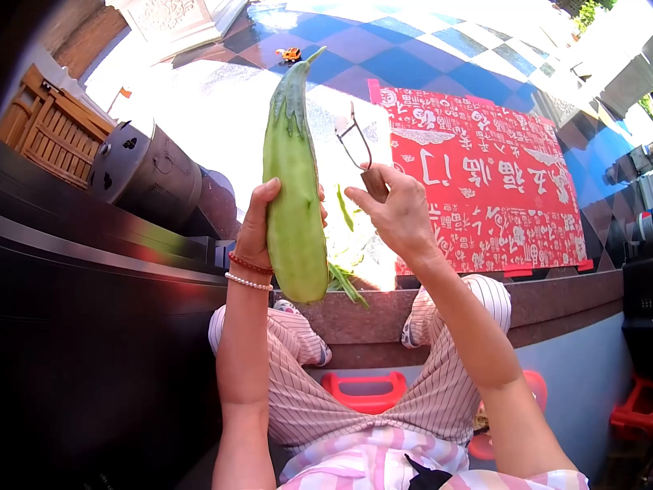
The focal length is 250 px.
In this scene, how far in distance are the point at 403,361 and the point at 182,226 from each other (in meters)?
0.89

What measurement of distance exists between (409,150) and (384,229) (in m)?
0.73

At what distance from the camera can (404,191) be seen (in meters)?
0.24

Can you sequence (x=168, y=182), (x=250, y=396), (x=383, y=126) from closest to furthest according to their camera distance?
(x=250, y=396), (x=168, y=182), (x=383, y=126)

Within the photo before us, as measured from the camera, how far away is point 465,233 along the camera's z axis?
77.1cm

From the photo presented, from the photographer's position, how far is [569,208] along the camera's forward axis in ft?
2.56

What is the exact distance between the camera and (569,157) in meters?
0.85

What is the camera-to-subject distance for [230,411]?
0.828 feet

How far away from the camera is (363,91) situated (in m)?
0.92

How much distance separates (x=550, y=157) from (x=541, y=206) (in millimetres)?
333

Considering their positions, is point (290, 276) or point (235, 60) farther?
point (235, 60)

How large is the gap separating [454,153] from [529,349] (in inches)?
33.05

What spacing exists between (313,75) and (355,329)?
1070mm

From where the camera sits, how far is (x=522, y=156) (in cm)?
82.9

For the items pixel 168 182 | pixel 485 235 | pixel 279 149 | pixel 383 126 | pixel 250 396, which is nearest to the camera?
pixel 279 149

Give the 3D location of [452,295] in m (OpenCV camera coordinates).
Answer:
(0.129, 0.053, 0.233)

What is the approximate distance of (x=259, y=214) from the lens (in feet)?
0.82

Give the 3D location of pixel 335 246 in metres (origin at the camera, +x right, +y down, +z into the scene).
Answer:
(0.028, 0.006, 0.782)

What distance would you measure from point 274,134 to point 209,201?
0.75 m

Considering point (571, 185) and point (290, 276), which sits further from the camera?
point (571, 185)

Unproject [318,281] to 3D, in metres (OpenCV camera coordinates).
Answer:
(-0.009, 0.040, 0.271)

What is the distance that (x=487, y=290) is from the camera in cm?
28.9
